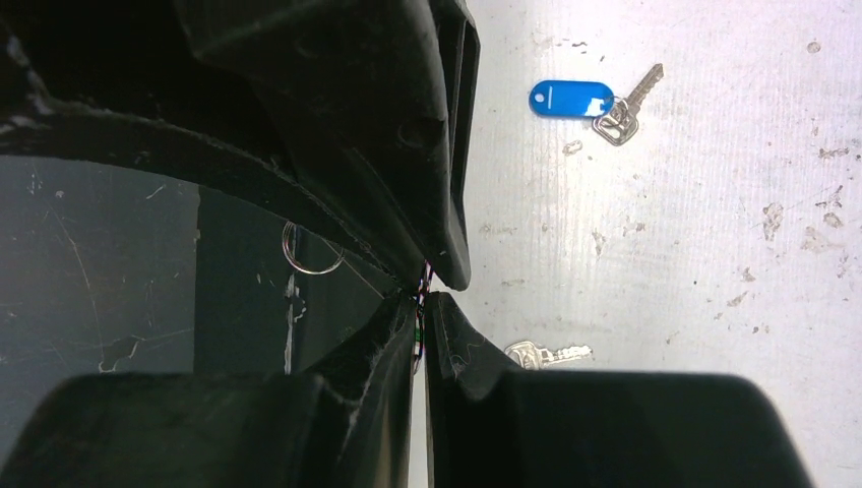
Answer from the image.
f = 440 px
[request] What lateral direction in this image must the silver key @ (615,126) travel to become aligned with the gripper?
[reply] left
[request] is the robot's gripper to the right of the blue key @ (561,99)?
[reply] no
